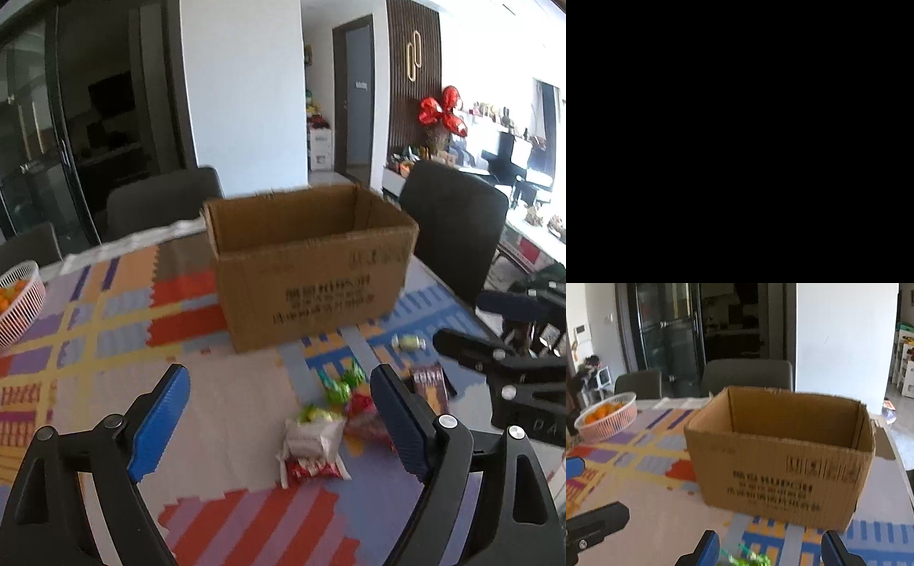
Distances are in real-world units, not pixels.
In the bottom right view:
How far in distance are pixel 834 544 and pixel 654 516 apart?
337mm

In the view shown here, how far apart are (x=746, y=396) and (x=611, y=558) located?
35.7 cm

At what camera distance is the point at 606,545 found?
11.41 inches

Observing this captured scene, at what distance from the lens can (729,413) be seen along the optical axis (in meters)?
0.407

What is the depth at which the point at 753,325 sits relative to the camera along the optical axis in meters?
3.404

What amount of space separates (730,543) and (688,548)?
63 millimetres

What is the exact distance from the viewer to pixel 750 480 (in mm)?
275

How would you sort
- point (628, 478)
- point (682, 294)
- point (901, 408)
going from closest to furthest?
point (628, 478), point (682, 294), point (901, 408)

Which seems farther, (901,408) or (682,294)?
(901,408)

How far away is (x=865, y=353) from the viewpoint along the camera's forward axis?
1.162m

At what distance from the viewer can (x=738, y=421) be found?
16.39 inches

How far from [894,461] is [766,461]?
341 mm

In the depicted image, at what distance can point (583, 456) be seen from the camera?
57.3 cm

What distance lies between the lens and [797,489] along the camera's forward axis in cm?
25.3

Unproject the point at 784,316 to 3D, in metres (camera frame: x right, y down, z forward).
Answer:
(0.257, -0.726, 1.320)

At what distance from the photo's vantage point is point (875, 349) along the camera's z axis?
1.121 metres

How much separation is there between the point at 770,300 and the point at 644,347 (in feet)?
3.920

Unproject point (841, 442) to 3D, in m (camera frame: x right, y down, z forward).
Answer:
(0.172, 0.025, 0.351)

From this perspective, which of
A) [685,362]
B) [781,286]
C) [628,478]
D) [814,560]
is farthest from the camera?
[685,362]

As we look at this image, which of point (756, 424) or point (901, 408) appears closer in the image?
point (756, 424)

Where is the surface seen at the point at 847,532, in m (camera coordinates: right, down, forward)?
(0.158, 0.153, 0.268)

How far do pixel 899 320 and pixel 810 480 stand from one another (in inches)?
194.60

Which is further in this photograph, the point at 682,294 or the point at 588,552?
the point at 682,294
